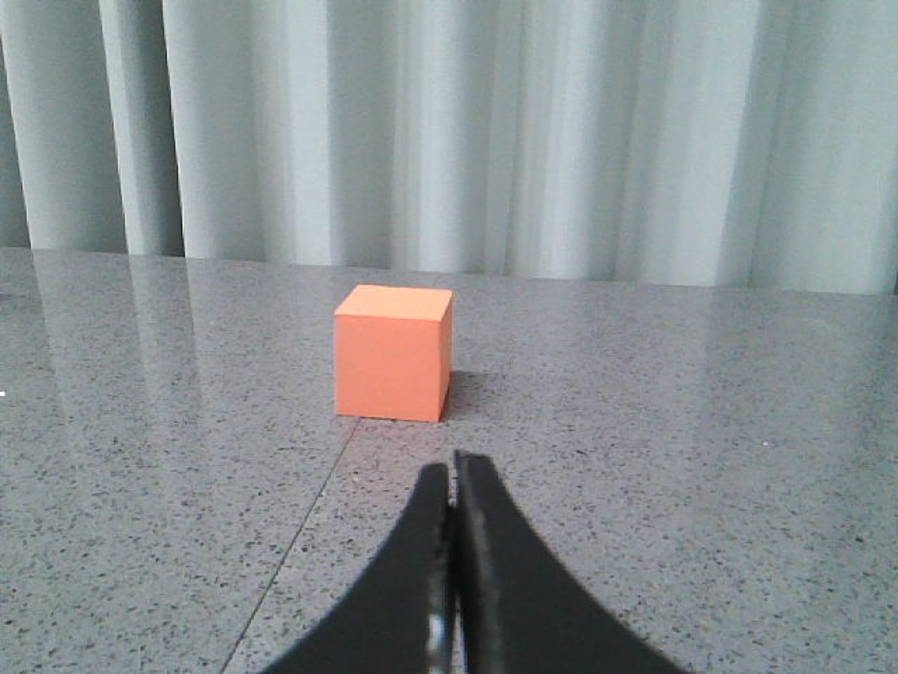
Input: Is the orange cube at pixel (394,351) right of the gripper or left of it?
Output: That's left.
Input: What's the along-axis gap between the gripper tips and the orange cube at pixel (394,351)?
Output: I'd say 25.6cm.
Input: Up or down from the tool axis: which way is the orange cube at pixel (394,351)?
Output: Move the gripper down.
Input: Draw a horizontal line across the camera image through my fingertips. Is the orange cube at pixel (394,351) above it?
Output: Yes.
